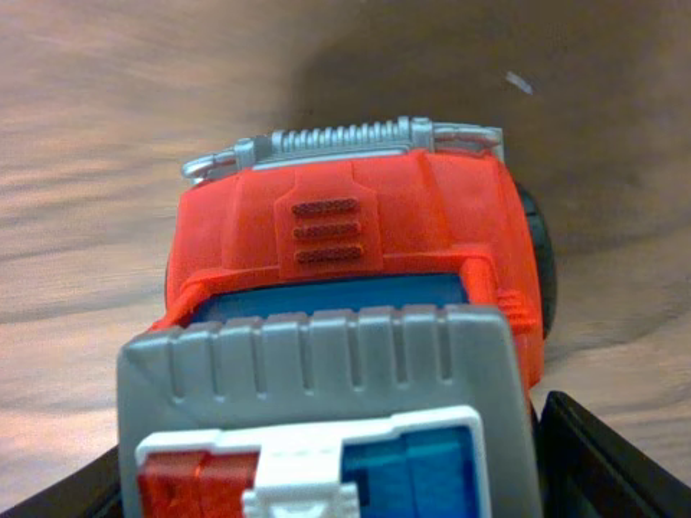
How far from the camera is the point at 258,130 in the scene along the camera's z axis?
116 mm

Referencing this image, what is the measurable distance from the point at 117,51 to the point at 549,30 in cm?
10.3

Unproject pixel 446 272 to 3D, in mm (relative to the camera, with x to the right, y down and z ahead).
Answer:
(16, 2, 70)

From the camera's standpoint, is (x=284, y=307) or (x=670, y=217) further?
(x=670, y=217)

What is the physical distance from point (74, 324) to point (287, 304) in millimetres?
95

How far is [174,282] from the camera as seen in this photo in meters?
0.077

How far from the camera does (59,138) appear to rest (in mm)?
125

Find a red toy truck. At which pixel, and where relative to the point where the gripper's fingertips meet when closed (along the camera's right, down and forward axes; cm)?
(356,259), offset (-0.5, -3.4, -2.4)

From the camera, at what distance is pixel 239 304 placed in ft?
0.237

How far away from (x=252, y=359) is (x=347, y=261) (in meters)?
0.020

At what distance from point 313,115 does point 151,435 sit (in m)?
0.079

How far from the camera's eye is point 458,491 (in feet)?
0.185

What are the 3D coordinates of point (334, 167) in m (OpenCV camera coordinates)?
(-0.002, -0.014, 0.074)

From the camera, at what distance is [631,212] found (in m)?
0.107

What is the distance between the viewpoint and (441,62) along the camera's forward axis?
0.106 metres

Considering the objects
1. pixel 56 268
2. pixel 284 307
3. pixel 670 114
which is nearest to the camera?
pixel 284 307

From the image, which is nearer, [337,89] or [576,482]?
[576,482]

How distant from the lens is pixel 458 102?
10.8 cm
